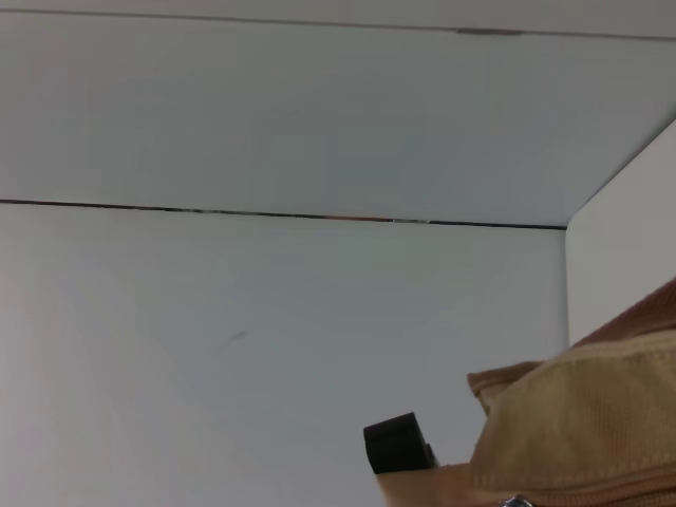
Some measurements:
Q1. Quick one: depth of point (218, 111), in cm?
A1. I'd estimate 60.3 cm.

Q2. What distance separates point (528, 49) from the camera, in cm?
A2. Estimated at 49.0 cm.

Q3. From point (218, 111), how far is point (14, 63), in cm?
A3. Roughly 17.3 cm in a straight line.

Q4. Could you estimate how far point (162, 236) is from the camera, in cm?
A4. About 84.3 cm.

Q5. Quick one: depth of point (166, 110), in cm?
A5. Roughly 60.6 cm.

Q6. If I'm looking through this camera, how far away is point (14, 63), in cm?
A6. It's 55.0 cm away.

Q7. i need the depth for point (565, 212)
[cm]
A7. Maybe 78.5 cm.

